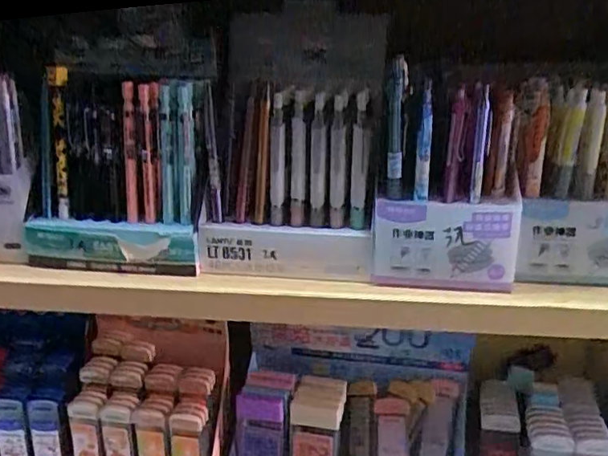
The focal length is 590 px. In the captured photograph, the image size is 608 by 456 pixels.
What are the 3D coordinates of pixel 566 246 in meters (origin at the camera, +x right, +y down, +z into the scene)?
(0.203, 0.015, 0.452)

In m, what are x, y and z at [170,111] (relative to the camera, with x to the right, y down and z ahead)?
(-0.102, -0.089, 0.457)

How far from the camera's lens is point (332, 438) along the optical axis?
539 millimetres

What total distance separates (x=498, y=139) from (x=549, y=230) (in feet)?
0.26

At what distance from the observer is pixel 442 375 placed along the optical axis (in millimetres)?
584

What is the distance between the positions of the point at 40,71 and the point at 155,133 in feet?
0.33

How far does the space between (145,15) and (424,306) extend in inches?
13.40

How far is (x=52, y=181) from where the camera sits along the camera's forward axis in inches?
19.33

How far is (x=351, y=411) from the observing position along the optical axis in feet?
1.93

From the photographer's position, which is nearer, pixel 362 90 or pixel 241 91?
pixel 241 91

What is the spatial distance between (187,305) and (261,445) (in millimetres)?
174

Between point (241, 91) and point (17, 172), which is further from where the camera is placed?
point (17, 172)

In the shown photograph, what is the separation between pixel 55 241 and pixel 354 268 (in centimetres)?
24.1

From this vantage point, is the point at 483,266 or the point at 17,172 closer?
the point at 483,266

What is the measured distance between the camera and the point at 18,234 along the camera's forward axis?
0.49 meters

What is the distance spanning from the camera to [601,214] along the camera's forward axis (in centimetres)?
44.1

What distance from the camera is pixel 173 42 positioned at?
50.2cm

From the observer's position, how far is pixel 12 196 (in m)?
0.48

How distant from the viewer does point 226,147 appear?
0.52 meters

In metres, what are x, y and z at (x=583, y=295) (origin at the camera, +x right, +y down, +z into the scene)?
(0.213, 0.051, 0.446)

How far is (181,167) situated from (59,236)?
0.371 feet

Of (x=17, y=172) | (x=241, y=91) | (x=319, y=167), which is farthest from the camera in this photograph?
(x=319, y=167)

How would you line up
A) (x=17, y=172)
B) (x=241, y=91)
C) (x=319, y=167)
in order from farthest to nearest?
(x=319, y=167) → (x=17, y=172) → (x=241, y=91)
